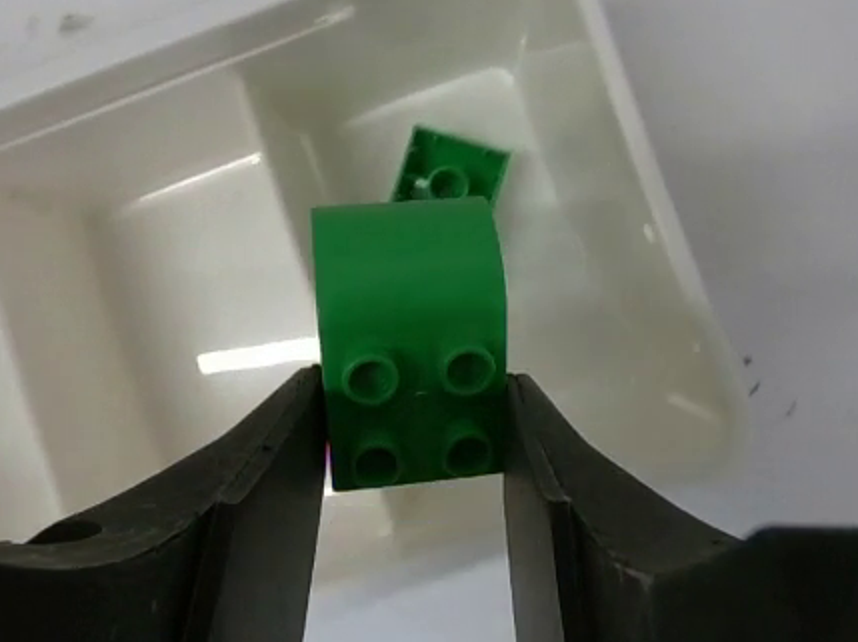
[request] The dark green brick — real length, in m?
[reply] 0.048 m.
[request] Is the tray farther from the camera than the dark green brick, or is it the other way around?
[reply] The tray.
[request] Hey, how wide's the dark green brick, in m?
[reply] 0.030 m.
